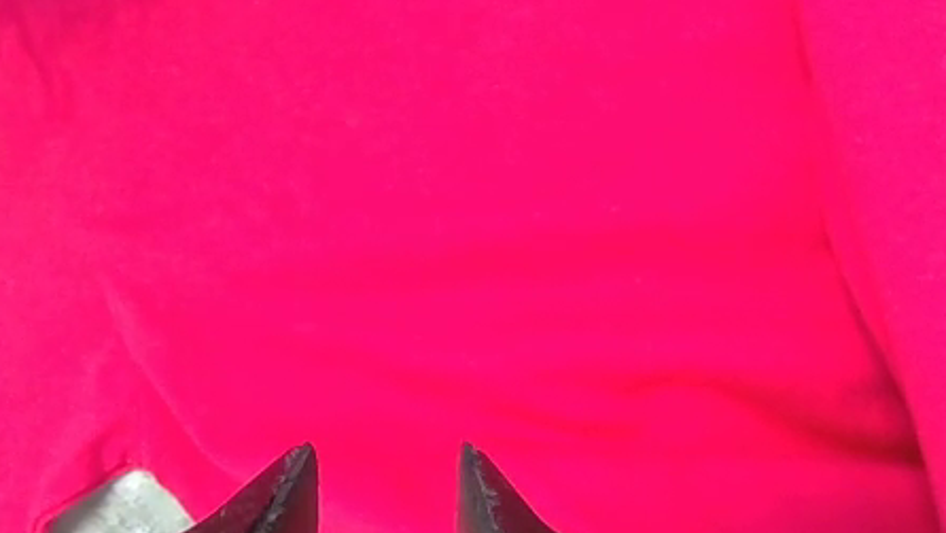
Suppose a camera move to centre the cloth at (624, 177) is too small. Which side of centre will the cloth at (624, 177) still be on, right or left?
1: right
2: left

1: right

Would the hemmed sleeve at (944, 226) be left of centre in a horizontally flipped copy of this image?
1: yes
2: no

1: yes

